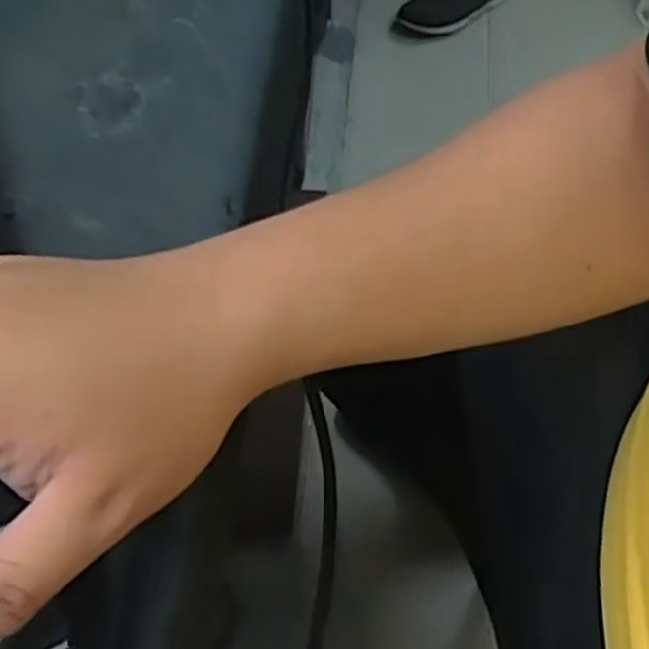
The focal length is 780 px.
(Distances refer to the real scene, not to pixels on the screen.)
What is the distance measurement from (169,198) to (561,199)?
6.65 inches

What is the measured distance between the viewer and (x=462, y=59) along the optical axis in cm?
149.2

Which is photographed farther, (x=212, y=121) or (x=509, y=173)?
(x=212, y=121)

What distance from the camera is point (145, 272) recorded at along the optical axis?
26.0 centimetres

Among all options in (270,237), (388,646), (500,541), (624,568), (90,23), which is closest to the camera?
(270,237)

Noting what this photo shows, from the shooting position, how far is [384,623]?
99.2 cm

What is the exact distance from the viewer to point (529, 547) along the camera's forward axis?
0.519m

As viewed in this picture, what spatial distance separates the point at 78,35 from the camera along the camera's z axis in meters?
0.387

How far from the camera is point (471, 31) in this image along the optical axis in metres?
1.449

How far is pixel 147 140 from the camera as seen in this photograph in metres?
0.355

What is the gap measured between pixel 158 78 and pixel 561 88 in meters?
0.192

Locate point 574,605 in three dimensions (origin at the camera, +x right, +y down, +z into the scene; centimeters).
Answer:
(16.1, 17.7, 51.6)

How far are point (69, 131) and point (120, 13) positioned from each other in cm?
7.7

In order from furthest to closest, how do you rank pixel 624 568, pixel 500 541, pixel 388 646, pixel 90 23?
pixel 388 646, pixel 500 541, pixel 90 23, pixel 624 568

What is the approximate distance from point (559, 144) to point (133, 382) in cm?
20.6

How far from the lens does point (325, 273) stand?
272 millimetres

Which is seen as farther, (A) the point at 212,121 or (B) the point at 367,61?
(B) the point at 367,61

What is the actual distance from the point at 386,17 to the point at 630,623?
1.273 metres

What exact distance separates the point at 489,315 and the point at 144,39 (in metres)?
0.219

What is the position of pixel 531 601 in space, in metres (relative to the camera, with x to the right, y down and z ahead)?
(0.134, 0.175, 0.520)

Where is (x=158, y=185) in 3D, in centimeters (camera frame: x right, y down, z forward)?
(-7.3, -6.3, 34.4)

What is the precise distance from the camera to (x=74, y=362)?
0.230m

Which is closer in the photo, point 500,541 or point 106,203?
point 106,203
